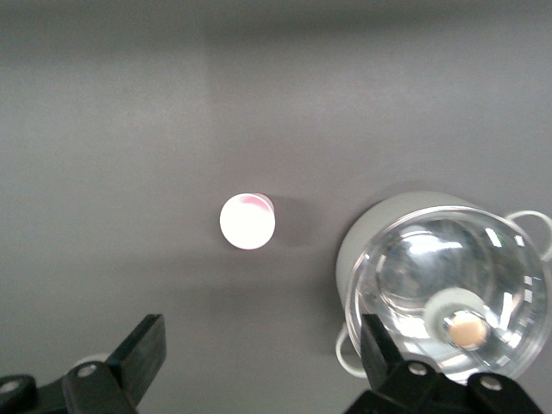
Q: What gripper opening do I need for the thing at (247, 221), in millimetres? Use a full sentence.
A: A grasp on the thing at (247, 221) requires a jaw opening of about 78 millimeters.
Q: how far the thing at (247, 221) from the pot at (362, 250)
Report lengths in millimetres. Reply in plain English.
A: Straight-line distance, the thing at (247, 221) to the pot at (362, 250): 159 millimeters.
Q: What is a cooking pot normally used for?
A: It is normally used for cooking food such as soups and stews on a stove.
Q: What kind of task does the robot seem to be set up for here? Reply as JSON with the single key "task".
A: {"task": "tabletop object manipulation"}
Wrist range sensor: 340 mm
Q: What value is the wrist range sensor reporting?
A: 340 mm
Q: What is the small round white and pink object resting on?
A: It is resting on a plain grey surface.
